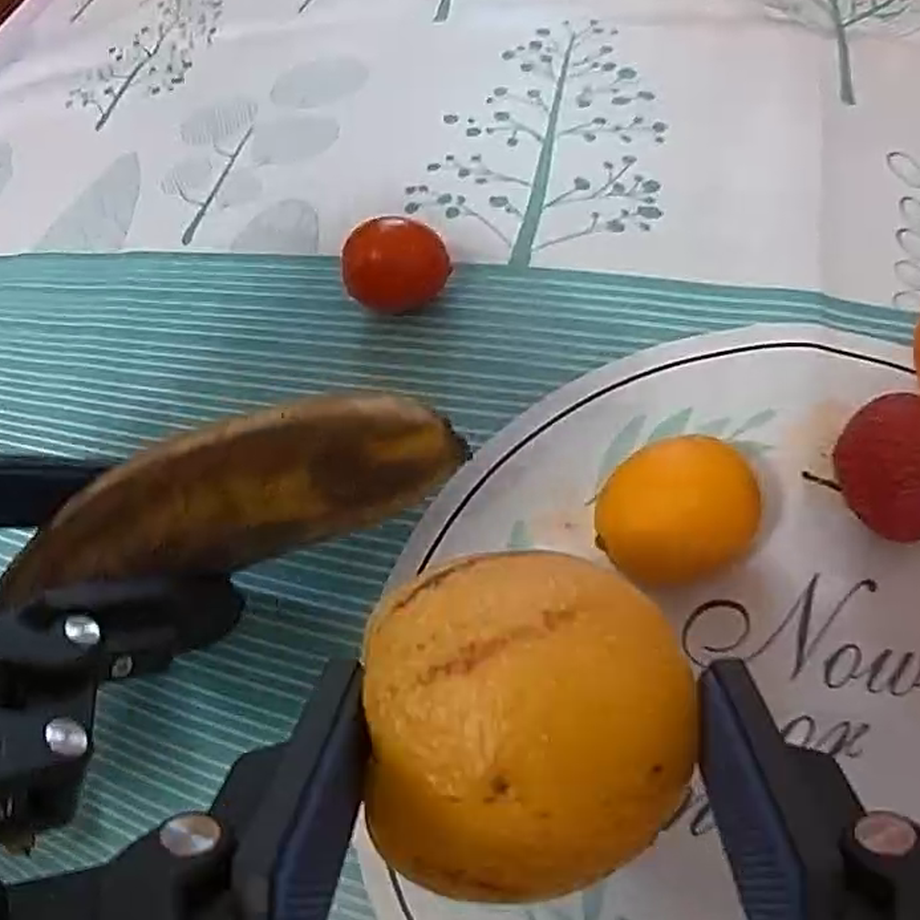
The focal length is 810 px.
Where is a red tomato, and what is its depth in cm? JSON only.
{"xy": [396, 264], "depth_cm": 21.7}
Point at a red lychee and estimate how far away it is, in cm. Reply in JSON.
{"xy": [904, 466], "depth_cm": 16.1}
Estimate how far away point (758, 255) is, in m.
0.223
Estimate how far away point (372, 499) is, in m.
0.164
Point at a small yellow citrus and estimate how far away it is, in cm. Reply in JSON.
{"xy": [679, 510], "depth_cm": 16.6}
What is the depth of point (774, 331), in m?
0.210
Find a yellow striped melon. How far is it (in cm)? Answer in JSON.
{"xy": [526, 722], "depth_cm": 9.8}
